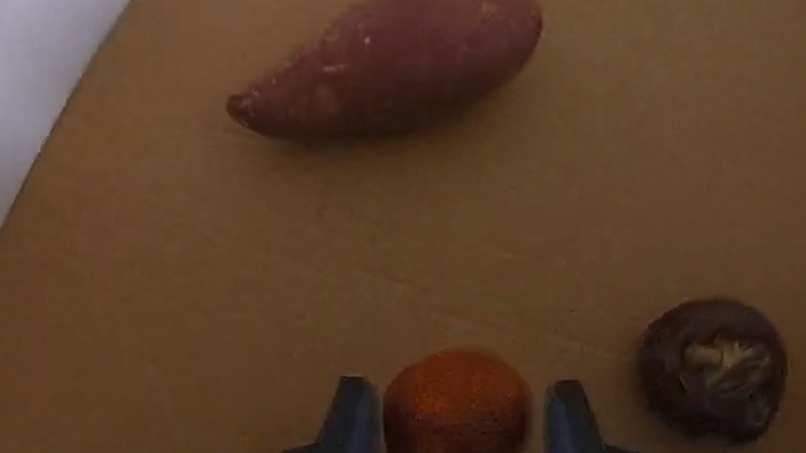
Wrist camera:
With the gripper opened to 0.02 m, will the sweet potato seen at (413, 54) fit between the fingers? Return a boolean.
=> false
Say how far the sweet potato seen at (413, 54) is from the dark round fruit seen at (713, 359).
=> 0.109 m
